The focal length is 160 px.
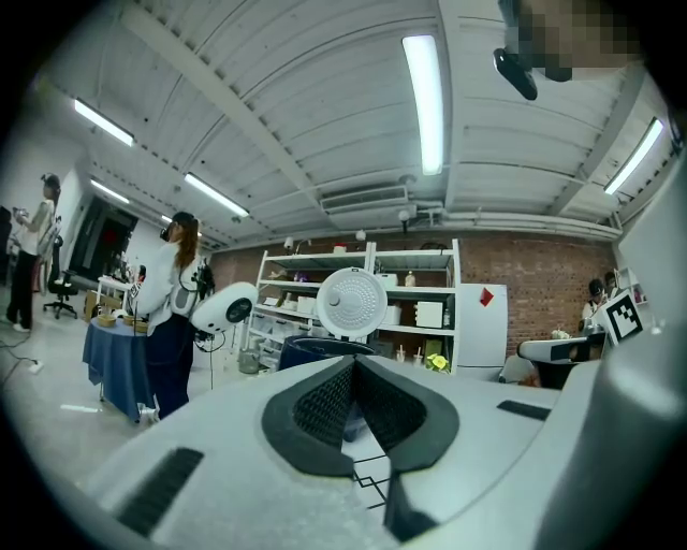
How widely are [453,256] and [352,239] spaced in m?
1.679

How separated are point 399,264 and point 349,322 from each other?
69.51 inches

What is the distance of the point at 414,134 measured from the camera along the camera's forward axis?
1294 millimetres

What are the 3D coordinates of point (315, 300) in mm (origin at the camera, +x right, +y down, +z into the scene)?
(-444, 328, 2042)

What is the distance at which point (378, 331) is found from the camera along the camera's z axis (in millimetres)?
2181

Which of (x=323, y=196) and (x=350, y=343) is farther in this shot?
(x=323, y=196)

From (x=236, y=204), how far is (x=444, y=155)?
2952 millimetres

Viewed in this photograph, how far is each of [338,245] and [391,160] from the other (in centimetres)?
129.5

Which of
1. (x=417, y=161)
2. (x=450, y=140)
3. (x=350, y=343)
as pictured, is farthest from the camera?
(x=417, y=161)

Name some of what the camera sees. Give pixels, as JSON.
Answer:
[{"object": "cooker", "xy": [315, 349]}]

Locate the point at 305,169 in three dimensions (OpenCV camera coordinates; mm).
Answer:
(-602, -1438, 1940)

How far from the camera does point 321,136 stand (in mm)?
1467

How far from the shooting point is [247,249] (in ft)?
13.263

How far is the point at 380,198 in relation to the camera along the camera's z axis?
6.579 feet

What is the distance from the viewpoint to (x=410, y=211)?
6.744 ft

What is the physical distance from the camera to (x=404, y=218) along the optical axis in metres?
1.970

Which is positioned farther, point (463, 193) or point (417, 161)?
point (463, 193)

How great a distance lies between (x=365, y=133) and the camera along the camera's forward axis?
4.545 ft
